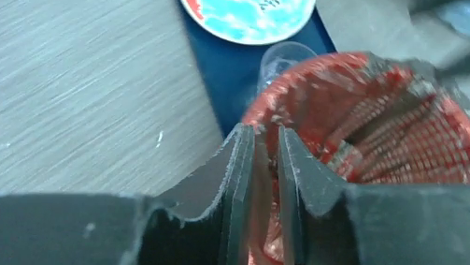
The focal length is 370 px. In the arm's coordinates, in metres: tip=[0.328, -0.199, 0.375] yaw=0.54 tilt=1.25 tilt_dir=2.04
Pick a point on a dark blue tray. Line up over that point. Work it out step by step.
Dark blue tray: pixel (229, 66)
Where the gripper would land: (204, 198)
Error right in the picture ≈ 0.024 m
Error up in the picture ≈ 0.186 m
Picture right, in the arm's axes = (cos(yaw), sin(yaw)) = (cos(0.54), sin(0.54)) = (0.858, 0.514)
Picture up, in the arm's axes = (-sin(yaw), cos(yaw)) = (-0.514, 0.858)
Move = error right × picture right + error up × picture up = 0.024 × (0.858, 0.514) + 0.186 × (-0.514, 0.858) = (-0.075, 0.172) m
Goal = tip + move = (0.328, -0.199) + (-0.075, 0.172) = (0.253, -0.027) m
Length of the move = √((-0.075)² + 0.172²) = 0.188 m
Already lined up (within 0.02 m)? 0.188 ≥ 0.02, so no
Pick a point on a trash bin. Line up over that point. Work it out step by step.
Trash bin: pixel (377, 118)
Where the gripper would land: (204, 198)
Error right in the picture ≈ 0.174 m
Error up in the picture ≈ 0.076 m
Picture right, in the arm's axes = (cos(yaw), sin(yaw)) = (cos(0.54), sin(0.54)) = (0.858, 0.514)
Picture up, in the arm's axes = (-sin(yaw), cos(yaw)) = (-0.514, 0.858)
Move = error right × picture right + error up × picture up = 0.174 × (0.858, 0.514) + 0.076 × (-0.514, 0.858) = (0.110, 0.155) m
Goal = tip + move = (0.328, -0.199) + (0.110, 0.155) = (0.438, -0.044) m
Length of the move = √(0.110² + 0.155²) = 0.190 m
Already lined up (within 0.02 m)? 0.190 ≥ 0.02, so no
